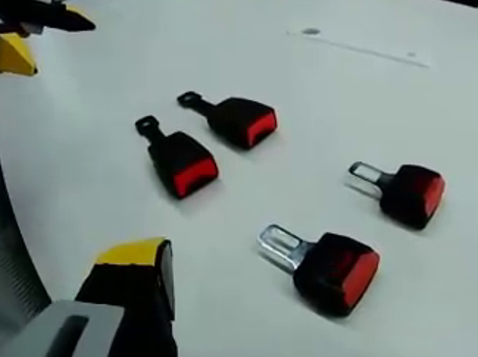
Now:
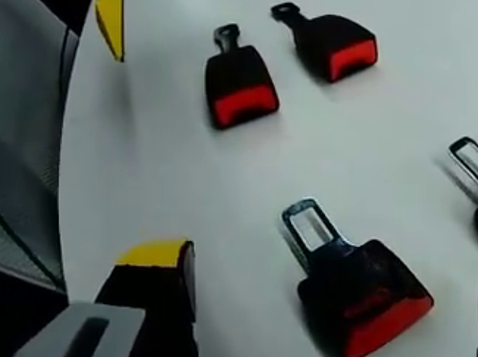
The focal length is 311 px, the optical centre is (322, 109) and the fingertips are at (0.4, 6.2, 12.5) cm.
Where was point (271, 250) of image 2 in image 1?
[257, 265]
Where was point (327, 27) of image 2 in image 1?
[234, 107]
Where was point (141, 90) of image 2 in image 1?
[84, 178]
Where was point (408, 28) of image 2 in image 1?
[289, 98]
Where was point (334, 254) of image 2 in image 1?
[306, 249]
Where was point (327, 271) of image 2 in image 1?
[305, 256]
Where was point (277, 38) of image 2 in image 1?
[195, 123]
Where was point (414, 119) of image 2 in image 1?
[317, 160]
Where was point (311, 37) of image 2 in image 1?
[222, 118]
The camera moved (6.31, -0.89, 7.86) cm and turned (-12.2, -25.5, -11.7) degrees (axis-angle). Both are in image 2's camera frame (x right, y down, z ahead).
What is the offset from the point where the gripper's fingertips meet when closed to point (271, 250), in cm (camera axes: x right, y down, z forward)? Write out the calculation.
Same point in image 1: (257, 265)
Lens distortion: too large to triangulate
Depth by eye ~ 16.3 cm
Right of the camera ~ -2.9 cm
Down from the camera ~ 8.1 cm
Offset = (right, down, depth) - fingertips = (-2.9, 8.1, 16.3) - (0.4, 6.2, 12.5) = (-3.3, 1.9, 3.8) cm
Would closing now pinch that exact spot? no
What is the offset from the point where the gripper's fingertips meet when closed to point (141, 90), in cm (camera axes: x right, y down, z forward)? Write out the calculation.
Same point in image 1: (84, 178)
Lens distortion: too large to triangulate
Depth by eye ~ 28.1 cm
Right of the camera ~ -18.6 cm
Down from the camera ~ -2.0 cm
Offset = (right, down, depth) - fingertips = (-18.6, -2.0, 28.1) - (0.4, 6.2, 12.5) = (-19.0, -8.2, 15.6) cm
Would closing now pinch that exact spot? no
